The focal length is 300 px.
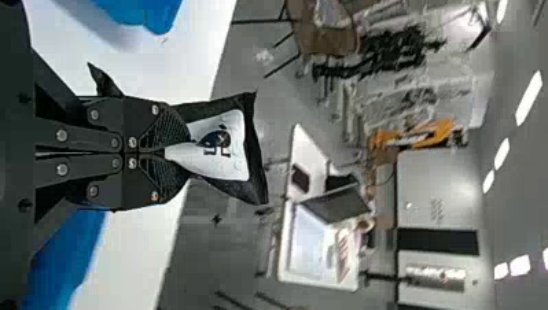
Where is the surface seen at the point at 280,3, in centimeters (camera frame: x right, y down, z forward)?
(6.5, -143.5, 278.2)

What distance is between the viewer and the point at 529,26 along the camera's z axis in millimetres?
4193

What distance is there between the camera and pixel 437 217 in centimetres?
686.7

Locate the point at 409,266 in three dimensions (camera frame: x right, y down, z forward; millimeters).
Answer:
(3200, 2637, 6901)

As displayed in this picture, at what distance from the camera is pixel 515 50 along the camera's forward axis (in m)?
4.711

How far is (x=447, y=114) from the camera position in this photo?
228.03 inches

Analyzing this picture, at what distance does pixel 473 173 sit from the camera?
6731 millimetres

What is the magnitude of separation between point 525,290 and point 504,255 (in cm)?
93.5

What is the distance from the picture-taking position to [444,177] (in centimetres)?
698.9

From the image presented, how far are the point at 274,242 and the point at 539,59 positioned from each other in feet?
14.987

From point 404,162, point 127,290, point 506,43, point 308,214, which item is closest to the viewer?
point 127,290

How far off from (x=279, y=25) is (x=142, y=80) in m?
2.527

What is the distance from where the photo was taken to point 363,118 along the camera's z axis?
539.0cm

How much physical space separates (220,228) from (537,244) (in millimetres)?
4952

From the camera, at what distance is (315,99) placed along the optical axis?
347.6 centimetres

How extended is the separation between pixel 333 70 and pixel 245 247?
86.32 inches

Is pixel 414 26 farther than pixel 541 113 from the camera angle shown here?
No

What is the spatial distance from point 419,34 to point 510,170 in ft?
13.275

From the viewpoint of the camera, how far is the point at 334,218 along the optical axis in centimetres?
132.8

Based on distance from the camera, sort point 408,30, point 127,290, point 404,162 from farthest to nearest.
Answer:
point 404,162 > point 408,30 > point 127,290

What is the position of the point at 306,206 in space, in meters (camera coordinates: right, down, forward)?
(0.130, 0.202, 1.172)

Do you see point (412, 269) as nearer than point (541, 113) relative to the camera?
No
